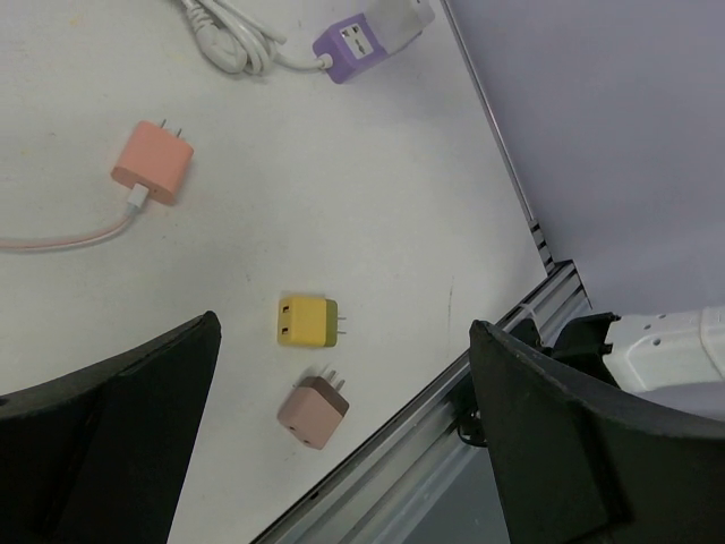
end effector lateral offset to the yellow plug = Left: 3.9 centimetres.
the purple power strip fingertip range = 40.4 centimetres.
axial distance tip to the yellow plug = 12.5 centimetres.
